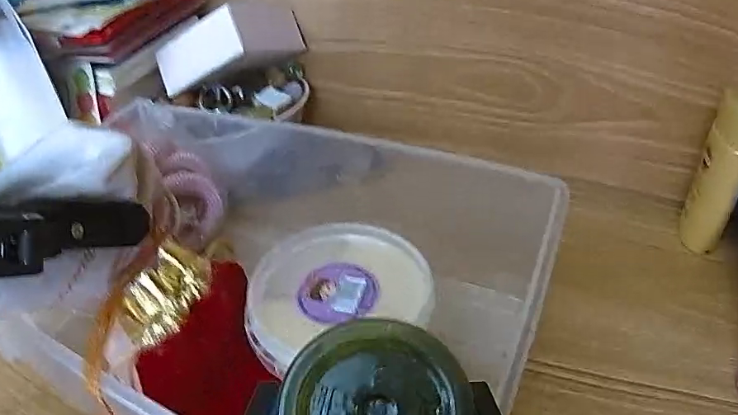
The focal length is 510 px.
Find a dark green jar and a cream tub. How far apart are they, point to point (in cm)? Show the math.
Dark green jar: at (376, 412), depth ≈ 10.6 cm
Cream tub: at (339, 288), depth ≈ 17.9 cm
Gap in the image plane ≈ 2.7 cm
Depth gap = 17.9 − 10.6 = 7.3 cm
Distance = √(gap in the image plane² + depth gap²) = √(2.7² + 7.3²) = 7.8 cm
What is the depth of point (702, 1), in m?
0.215
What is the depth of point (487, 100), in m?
0.317
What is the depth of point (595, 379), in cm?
22.0
